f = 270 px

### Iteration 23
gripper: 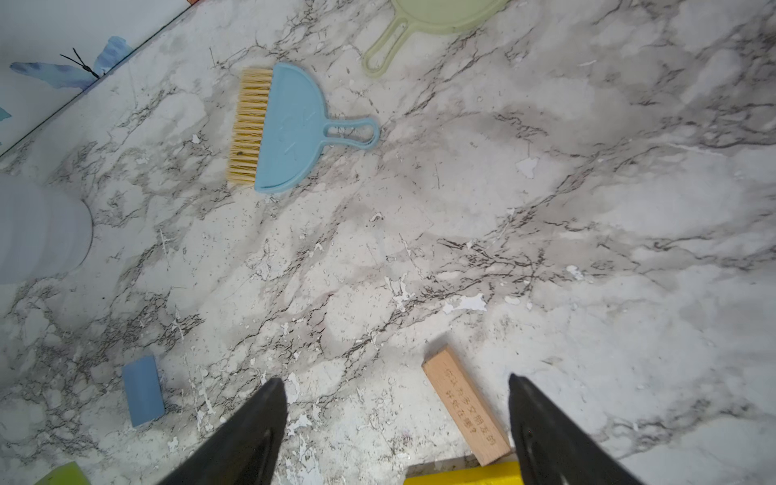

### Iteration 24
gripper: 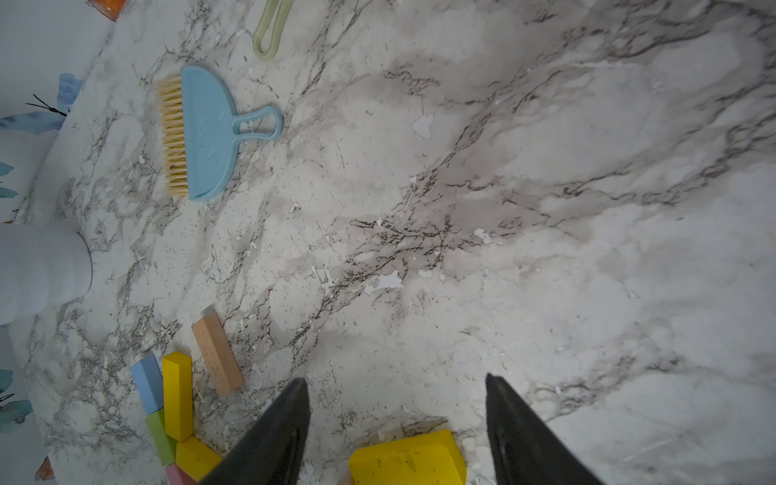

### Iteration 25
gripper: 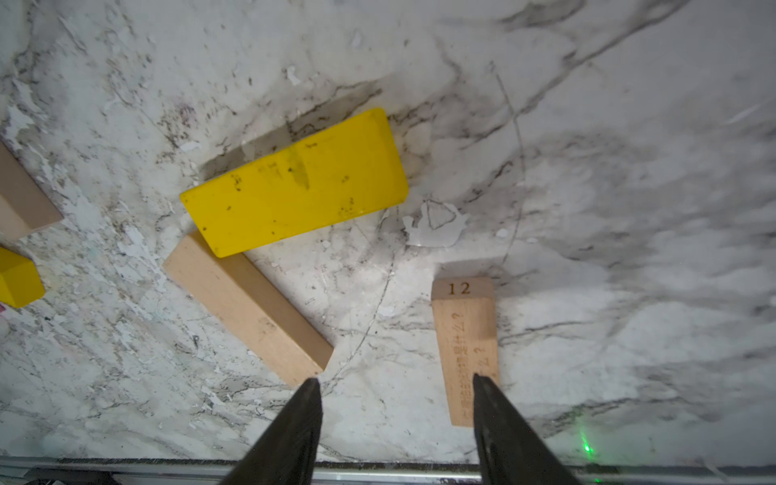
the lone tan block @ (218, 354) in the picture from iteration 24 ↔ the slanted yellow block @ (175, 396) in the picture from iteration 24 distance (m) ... 0.096
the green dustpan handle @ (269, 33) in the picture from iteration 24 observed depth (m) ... 0.230
